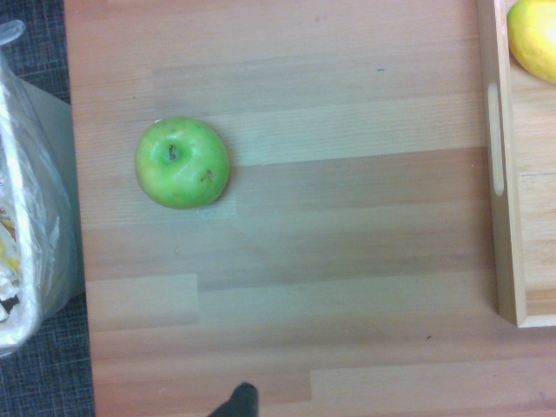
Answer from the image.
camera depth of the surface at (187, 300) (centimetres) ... 45
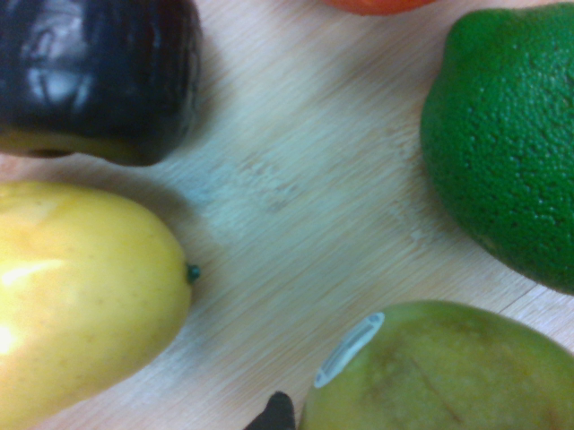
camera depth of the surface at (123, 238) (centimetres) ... 13
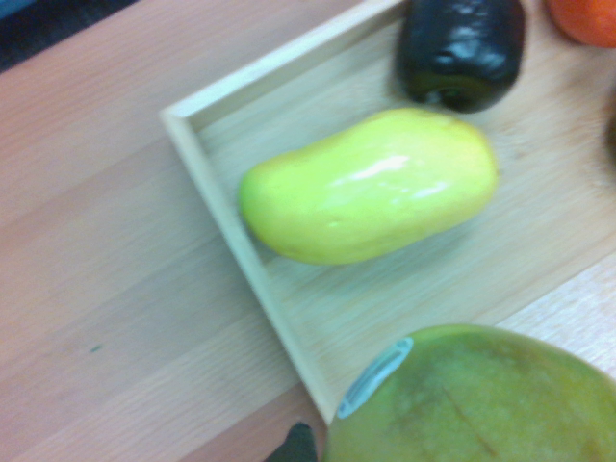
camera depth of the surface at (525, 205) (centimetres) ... 32
